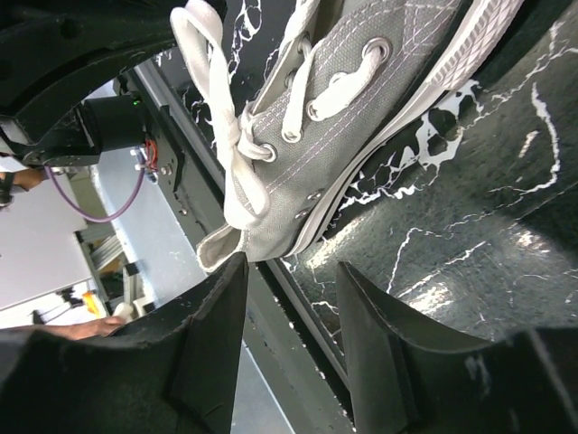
forward gripper travel left to the shoe: 37 mm.
the shoe side relative to gripper (left/right): Right.
